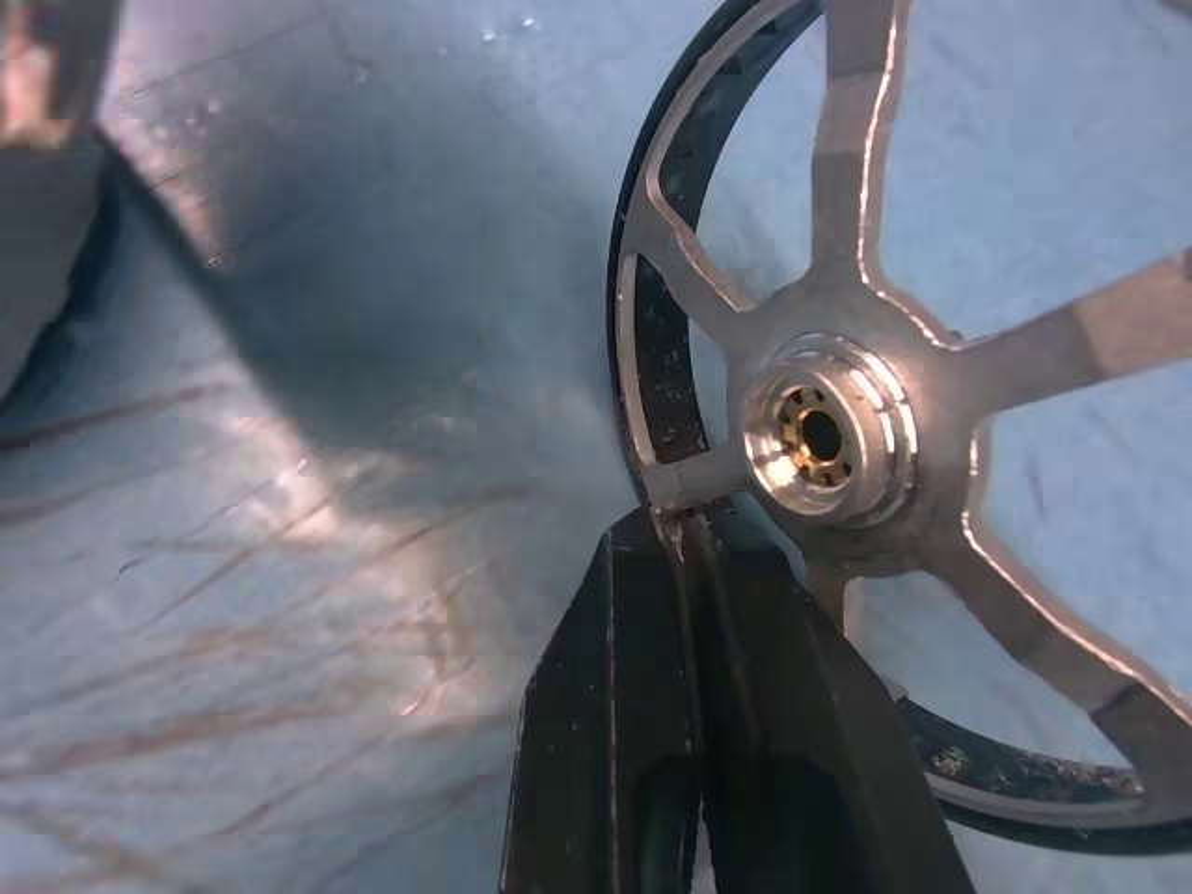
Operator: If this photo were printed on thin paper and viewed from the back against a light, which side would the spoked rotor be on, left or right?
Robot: Left
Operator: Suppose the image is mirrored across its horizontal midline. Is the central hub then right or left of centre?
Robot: Right
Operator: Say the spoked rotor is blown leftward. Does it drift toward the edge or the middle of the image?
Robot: The middle
